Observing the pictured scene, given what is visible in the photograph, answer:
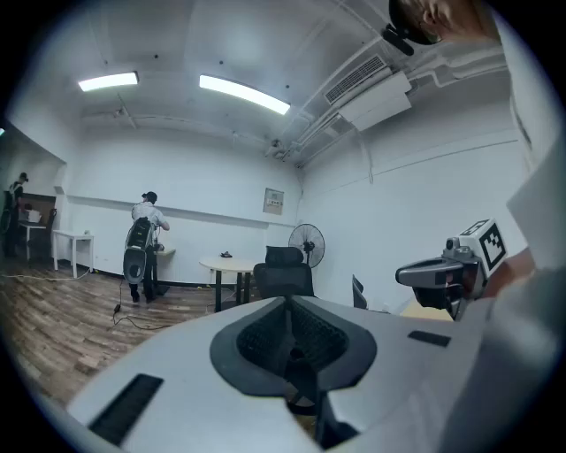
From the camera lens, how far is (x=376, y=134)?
156.3 centimetres

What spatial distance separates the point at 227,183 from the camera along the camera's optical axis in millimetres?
2488

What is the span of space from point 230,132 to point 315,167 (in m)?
1.942

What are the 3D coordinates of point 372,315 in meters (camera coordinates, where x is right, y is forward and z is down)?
(0.054, 0.065, 0.054)

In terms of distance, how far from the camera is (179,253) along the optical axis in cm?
210.2

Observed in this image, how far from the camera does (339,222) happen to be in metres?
2.140

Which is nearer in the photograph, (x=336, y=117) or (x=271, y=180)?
(x=336, y=117)

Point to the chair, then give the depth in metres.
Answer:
(284, 274), 1.009 metres

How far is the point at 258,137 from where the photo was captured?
236.3cm

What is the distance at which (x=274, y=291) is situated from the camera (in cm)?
87.9

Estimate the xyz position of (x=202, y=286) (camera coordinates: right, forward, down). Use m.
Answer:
(-1.620, 2.272, 1.145)

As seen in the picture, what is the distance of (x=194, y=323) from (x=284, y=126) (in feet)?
9.122

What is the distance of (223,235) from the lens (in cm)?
250.6

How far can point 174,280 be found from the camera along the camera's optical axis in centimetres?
202.1

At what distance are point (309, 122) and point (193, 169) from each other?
7.625ft

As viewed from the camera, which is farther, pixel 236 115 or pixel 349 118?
pixel 236 115

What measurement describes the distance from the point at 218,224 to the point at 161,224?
3.582 feet

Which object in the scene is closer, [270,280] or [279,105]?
[270,280]
